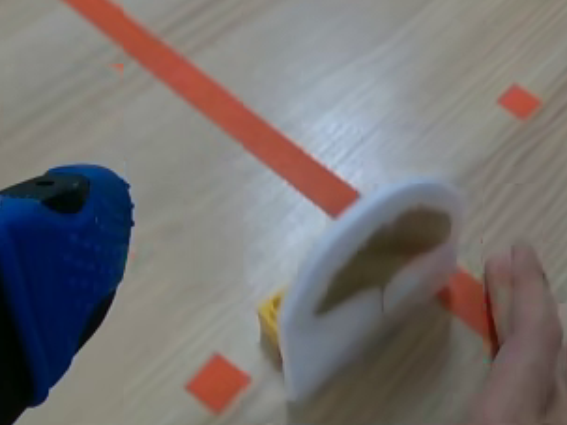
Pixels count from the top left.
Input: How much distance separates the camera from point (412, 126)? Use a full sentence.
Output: The estimated depth of point (412, 126) from the camera is 388 millimetres.
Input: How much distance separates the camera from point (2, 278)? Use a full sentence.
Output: The estimated depth of point (2, 278) from the camera is 92 millimetres.
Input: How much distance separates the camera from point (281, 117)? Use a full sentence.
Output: The estimated depth of point (281, 117) from the camera is 396 millimetres.
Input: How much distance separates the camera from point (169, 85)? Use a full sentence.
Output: The estimated depth of point (169, 85) from the camera is 412 millimetres.
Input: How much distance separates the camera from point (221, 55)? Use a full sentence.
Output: The estimated depth of point (221, 55) from the camera is 423 millimetres.
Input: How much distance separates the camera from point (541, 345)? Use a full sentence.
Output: The estimated depth of point (541, 345) from the camera is 271 millimetres.
